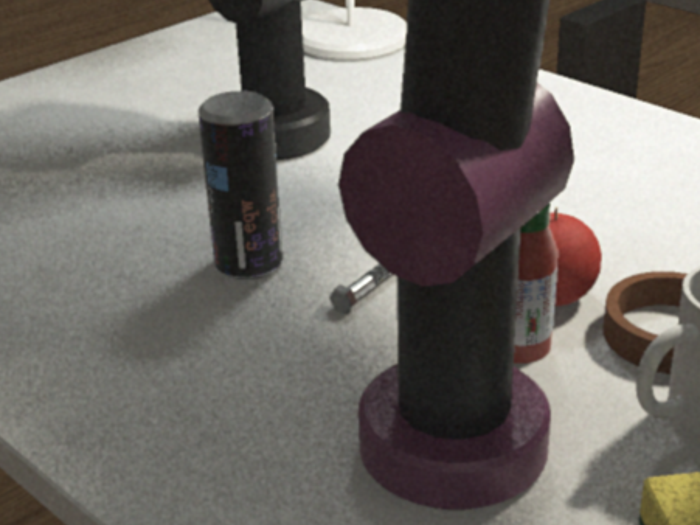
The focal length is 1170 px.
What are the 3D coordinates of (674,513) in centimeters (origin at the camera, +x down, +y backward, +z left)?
(13.2, -61.2, -17.0)

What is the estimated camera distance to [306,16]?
1.392 m

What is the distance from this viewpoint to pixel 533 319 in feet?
2.517

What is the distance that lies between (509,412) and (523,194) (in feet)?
0.514

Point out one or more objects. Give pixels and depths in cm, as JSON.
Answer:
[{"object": "bolt", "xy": [354, 291], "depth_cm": 84.4}]

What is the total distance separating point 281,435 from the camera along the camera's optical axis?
2.392 ft

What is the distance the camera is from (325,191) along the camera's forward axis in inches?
39.65

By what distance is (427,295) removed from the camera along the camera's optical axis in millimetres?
622

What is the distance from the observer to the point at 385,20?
1318 millimetres

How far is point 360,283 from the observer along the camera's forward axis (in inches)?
33.50

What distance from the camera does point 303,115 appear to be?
1059 millimetres

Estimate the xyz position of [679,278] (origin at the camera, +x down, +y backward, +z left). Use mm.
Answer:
(12, -826, -233)
